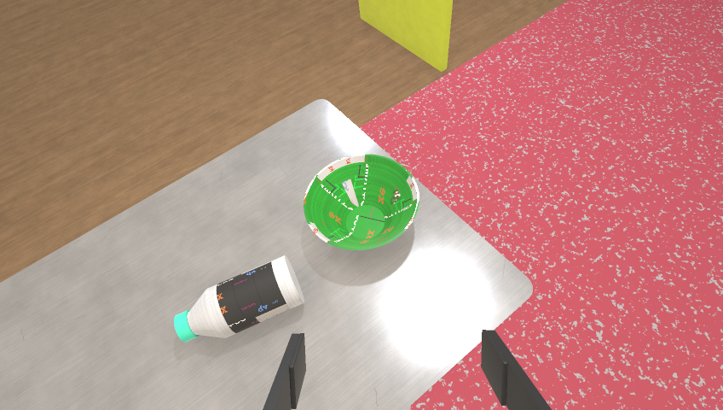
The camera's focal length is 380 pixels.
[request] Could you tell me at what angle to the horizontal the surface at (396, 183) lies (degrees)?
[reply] 54 deg
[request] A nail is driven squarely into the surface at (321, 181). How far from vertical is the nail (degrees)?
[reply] 57 deg
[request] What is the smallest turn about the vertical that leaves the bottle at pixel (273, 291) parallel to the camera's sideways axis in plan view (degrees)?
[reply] 23 deg
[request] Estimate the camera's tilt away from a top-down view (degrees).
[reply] 34 deg
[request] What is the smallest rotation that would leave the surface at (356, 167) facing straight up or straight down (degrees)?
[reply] 54 deg
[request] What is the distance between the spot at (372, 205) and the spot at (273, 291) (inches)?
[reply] 6.7 in
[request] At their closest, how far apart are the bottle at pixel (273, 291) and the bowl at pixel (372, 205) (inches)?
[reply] 1.6 in
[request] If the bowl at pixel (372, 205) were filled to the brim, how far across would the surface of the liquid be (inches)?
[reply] 5.0 in
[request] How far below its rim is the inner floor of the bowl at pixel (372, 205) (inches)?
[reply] 2.0 in
